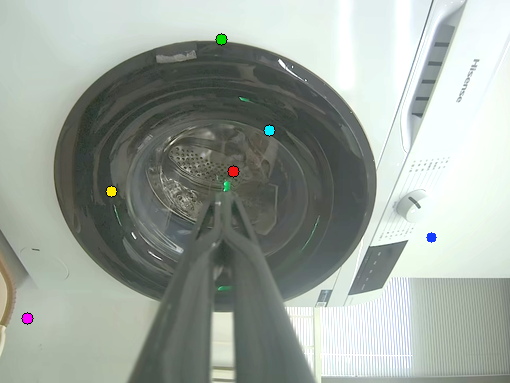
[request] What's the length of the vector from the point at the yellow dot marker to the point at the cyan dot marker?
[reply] 26.4cm
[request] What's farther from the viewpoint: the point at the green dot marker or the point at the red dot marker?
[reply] The point at the red dot marker
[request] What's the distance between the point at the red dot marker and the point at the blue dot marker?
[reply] 49.7cm
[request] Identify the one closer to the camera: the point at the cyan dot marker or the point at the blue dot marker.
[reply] The point at the cyan dot marker
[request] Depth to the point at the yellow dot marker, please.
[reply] 39.4cm
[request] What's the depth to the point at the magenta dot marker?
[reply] 54.8cm
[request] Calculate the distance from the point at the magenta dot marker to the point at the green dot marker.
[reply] 73.0cm
